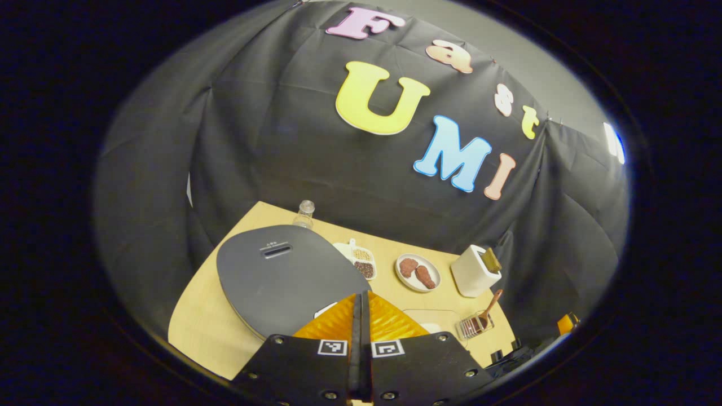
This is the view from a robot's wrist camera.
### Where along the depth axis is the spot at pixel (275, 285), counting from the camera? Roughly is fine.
23 centimetres.

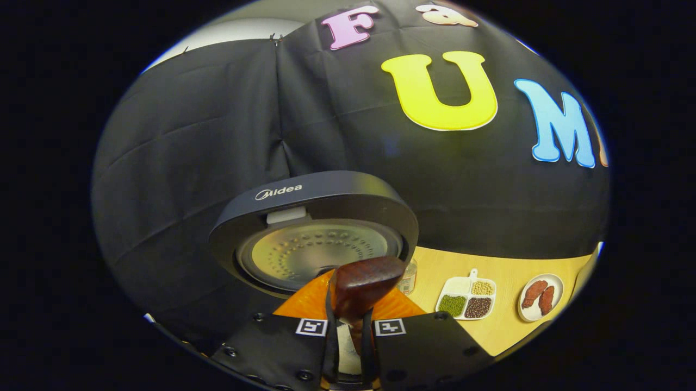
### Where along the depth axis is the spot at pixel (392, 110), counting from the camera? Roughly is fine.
45 centimetres.

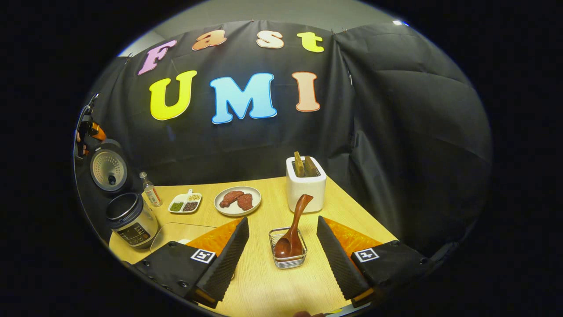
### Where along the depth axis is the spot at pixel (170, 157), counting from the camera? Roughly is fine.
63 centimetres.

